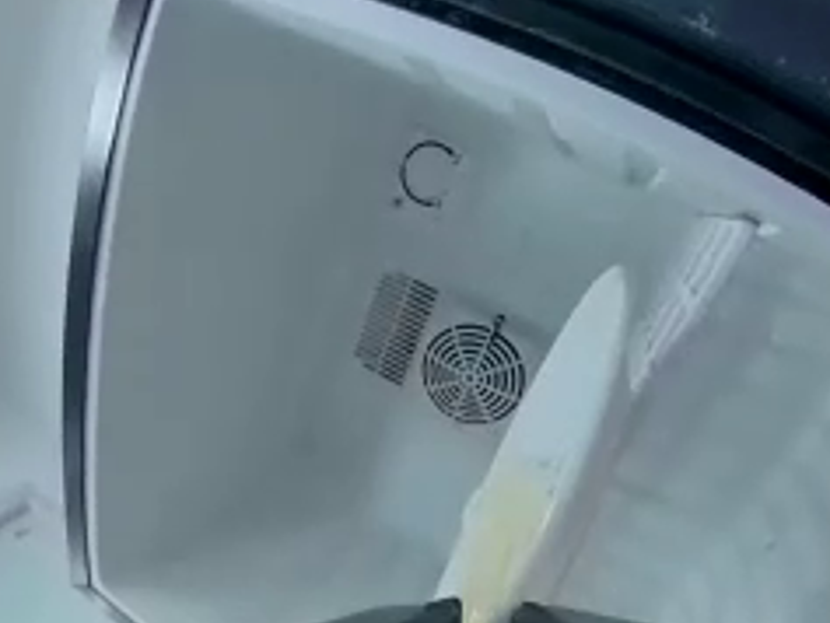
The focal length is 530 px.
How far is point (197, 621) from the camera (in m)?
0.31
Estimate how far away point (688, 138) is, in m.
0.14
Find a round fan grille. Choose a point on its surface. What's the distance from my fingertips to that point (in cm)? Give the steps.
Where the fingertips would meet: at (455, 601), depth ≈ 10.7 cm
Round fan grille: at (471, 365), depth ≈ 40.0 cm
Forward = object depth − fingertip depth = 40.0 − 10.7 = 29.3 cm
Right of the fingertips ≈ -0.6 cm
Down from the fingertips ≈ -4.4 cm
Distance = √(forward² + right² + down²) = √(29.3² + (-0.6)² + (-4.4)²) = 29.6 cm
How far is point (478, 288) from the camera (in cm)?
38.6
